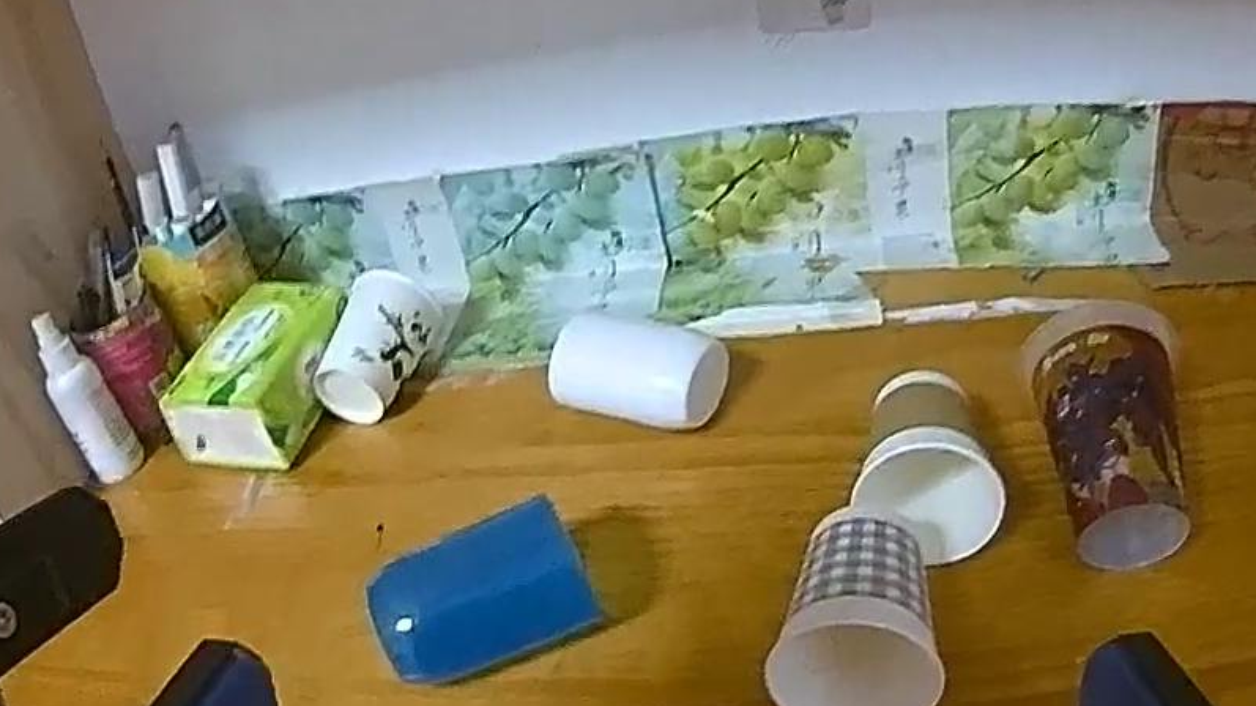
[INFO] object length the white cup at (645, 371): 10.2cm
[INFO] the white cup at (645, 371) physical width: 5.8cm
